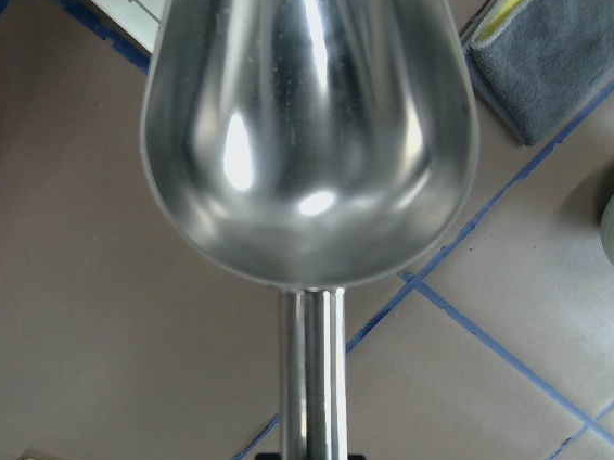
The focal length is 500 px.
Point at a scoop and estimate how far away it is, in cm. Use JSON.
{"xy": [310, 116], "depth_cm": 11.9}
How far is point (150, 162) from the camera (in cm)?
13.7
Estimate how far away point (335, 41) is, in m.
0.117
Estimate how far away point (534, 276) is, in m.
0.510
